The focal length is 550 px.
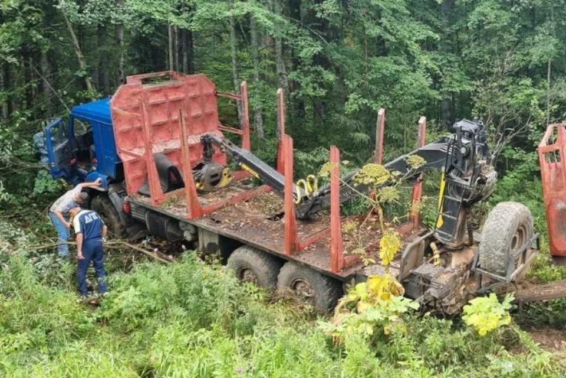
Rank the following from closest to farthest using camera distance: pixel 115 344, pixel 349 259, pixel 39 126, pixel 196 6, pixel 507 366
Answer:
pixel 507 366, pixel 115 344, pixel 349 259, pixel 196 6, pixel 39 126

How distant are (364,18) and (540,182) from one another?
5.35 meters

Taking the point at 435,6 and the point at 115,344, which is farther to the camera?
the point at 435,6

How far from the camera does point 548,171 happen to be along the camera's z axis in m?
6.09

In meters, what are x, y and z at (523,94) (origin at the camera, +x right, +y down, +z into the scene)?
(5.28, -2.06, 12.00)

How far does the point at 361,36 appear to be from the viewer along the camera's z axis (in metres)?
11.7

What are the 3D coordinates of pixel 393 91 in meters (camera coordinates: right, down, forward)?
(2.27, -1.99, 11.24)

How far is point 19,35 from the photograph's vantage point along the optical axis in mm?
11023

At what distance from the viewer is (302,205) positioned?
7711 mm

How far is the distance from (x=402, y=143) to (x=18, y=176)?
8146 mm

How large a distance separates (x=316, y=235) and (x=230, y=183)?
255 centimetres

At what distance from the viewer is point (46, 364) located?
4734mm

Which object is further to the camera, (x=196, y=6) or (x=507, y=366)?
(x=196, y=6)

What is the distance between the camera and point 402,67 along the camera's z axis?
10922 millimetres

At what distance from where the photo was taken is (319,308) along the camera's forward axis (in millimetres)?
6738

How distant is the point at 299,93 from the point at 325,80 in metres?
0.76

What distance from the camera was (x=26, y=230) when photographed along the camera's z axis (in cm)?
948

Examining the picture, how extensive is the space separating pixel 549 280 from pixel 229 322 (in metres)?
4.54

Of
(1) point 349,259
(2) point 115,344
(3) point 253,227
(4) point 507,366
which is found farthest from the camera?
(3) point 253,227

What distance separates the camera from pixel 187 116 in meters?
9.55

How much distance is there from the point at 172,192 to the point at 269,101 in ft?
13.3

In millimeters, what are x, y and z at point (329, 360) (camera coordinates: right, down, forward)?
(378, 1383, 4418)

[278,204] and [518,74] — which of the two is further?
[518,74]
